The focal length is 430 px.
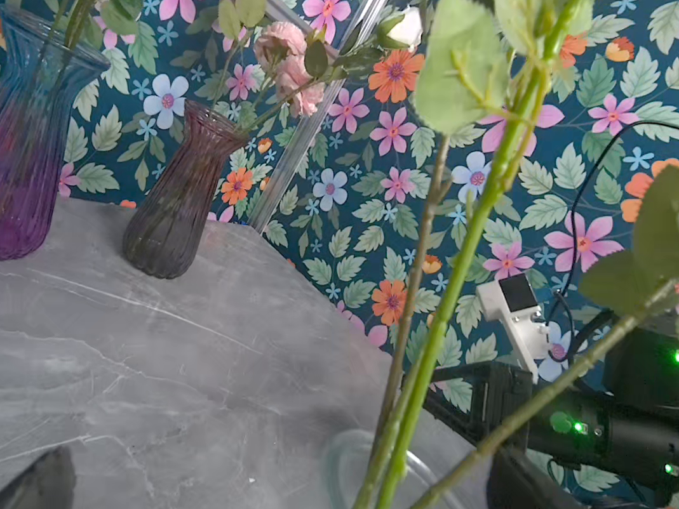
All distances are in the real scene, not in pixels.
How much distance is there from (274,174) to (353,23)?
0.354 m

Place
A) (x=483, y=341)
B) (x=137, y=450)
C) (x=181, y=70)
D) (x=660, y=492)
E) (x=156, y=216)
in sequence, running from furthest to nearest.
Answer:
1. (x=483, y=341)
2. (x=181, y=70)
3. (x=156, y=216)
4. (x=660, y=492)
5. (x=137, y=450)

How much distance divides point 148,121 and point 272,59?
0.790 ft

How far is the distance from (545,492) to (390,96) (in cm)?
88.3

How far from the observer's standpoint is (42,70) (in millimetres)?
345

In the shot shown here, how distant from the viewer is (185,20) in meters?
0.627

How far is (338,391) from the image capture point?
60.1cm

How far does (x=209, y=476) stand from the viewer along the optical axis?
1.182ft

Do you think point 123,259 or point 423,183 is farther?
point 423,183

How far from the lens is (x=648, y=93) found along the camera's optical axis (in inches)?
27.56

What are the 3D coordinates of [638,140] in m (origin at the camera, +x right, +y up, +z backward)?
(0.448, 0.164, -0.705)

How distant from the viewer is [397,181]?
2.899ft

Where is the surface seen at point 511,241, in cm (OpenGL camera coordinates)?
(29.2, 2.3, -78.6)

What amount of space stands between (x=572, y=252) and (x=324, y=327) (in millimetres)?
419

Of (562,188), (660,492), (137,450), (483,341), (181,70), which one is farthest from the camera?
(483,341)

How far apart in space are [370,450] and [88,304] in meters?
0.392

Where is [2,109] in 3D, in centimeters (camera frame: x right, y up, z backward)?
(-31.7, 12.7, -35.5)

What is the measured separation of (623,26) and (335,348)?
65.8cm

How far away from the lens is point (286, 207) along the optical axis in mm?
1011

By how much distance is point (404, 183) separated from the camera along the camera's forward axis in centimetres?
87.6

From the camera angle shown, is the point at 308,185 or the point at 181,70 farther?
the point at 308,185

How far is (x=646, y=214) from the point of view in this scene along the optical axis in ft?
0.668
